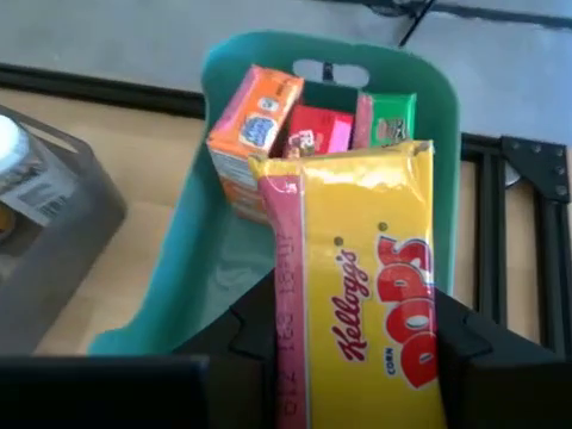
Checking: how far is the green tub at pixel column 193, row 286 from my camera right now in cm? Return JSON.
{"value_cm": 31.5}
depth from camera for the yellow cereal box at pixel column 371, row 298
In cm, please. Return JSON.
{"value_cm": 6.8}
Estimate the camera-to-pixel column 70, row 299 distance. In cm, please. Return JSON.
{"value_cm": 33.3}
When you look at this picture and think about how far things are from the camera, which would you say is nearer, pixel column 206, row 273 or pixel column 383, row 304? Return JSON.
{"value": "pixel column 383, row 304"}
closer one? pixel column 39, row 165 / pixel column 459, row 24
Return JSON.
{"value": "pixel column 39, row 165"}
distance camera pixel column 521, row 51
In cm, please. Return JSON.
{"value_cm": 150.3}
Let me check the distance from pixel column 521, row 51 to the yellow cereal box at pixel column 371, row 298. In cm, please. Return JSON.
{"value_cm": 184.1}
